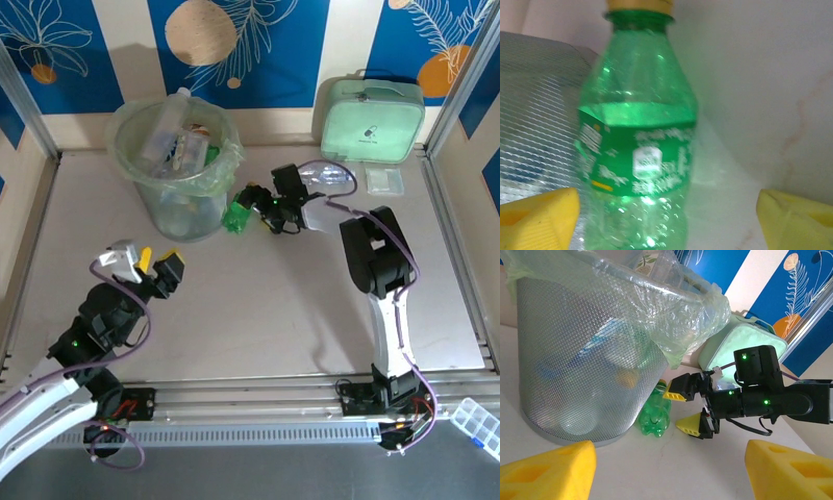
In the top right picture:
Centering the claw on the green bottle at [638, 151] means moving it 1 centimeter left and 3 centimeters up.
